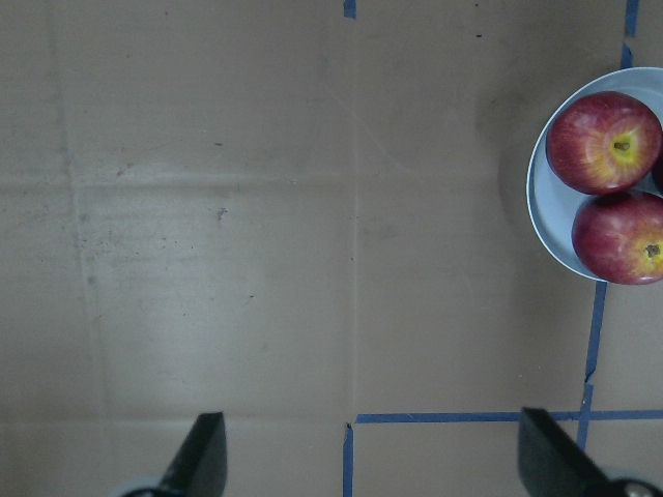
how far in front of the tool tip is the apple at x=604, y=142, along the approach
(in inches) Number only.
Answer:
8.2
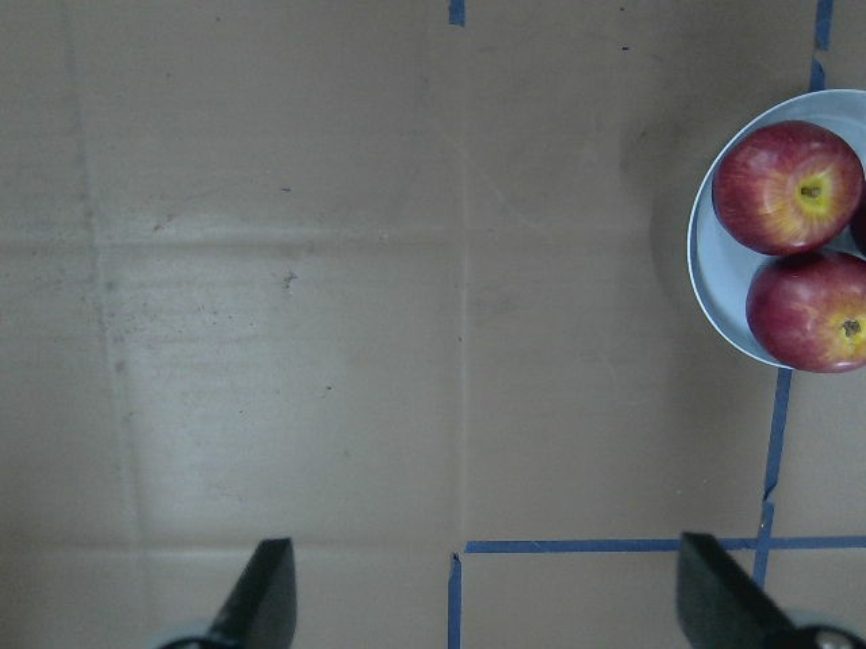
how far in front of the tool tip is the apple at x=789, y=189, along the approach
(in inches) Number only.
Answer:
8.2
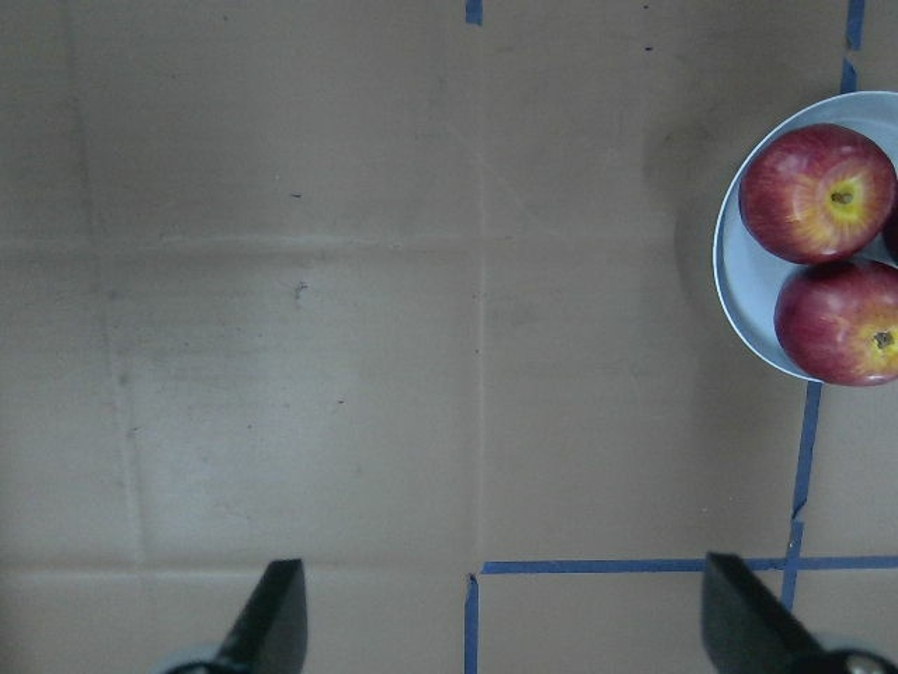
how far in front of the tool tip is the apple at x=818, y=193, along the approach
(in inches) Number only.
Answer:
8.2
